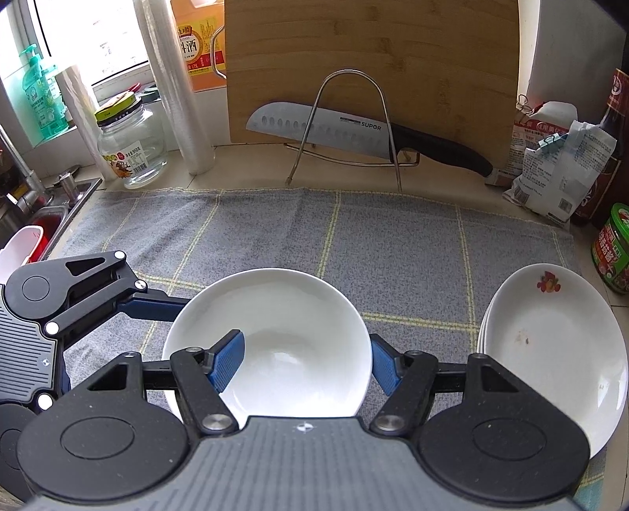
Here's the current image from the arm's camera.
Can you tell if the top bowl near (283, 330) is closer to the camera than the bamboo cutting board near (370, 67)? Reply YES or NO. YES.
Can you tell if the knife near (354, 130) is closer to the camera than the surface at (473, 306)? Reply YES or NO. NO.
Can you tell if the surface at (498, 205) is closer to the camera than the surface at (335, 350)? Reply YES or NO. NO.
